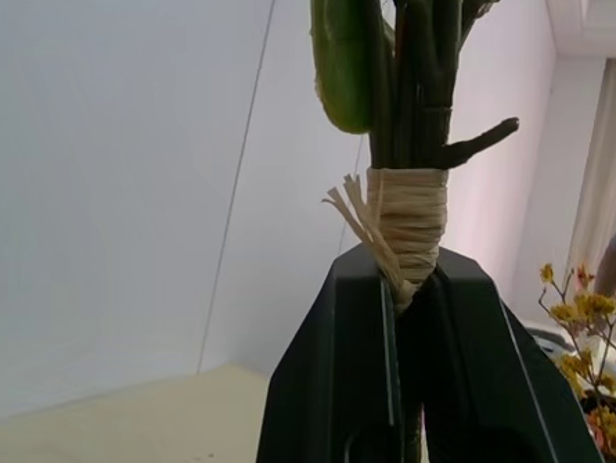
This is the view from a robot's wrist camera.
Of the spot at (213, 293) and the spot at (58, 47), the shallower in depth is the spot at (58, 47).
Measured point to point, the spot at (236, 208) and the spot at (328, 289) are 27.2 inches apart.
The difference in camera distance, the spot at (236, 208) minus the spot at (451, 158), is 26.5 inches.
Looking through the camera, the spot at (413, 133) is about 3.3 inches away.
In this image, the depth of the spot at (328, 289) is roughly 2.9 inches.
